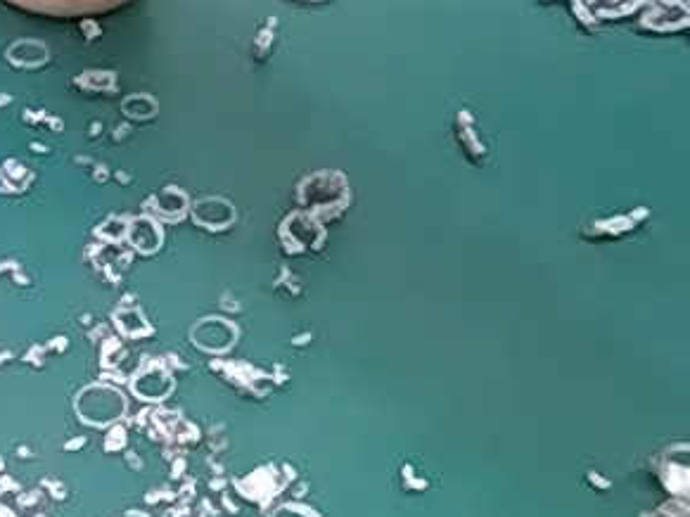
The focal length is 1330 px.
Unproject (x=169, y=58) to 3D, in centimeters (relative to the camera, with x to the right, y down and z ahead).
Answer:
(-10.0, -11.5, 75.5)

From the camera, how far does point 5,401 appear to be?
56.4cm

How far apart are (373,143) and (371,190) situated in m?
0.04

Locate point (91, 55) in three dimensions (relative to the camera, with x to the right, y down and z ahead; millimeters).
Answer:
(-145, -116, 748)

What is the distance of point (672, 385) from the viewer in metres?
0.65

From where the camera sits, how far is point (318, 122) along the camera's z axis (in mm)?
732

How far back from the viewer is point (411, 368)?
0.63 metres

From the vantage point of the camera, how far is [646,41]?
84.7 cm

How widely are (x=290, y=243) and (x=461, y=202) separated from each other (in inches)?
3.97

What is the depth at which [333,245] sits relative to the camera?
0.67 meters

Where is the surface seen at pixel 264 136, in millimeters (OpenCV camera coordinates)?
(-44, -66, 718)

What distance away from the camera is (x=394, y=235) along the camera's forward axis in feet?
2.25

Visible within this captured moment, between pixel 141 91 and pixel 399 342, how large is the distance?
212 millimetres

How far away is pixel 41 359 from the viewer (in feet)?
1.91

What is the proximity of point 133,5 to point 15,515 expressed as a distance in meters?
0.37

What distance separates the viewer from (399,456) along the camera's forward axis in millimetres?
587
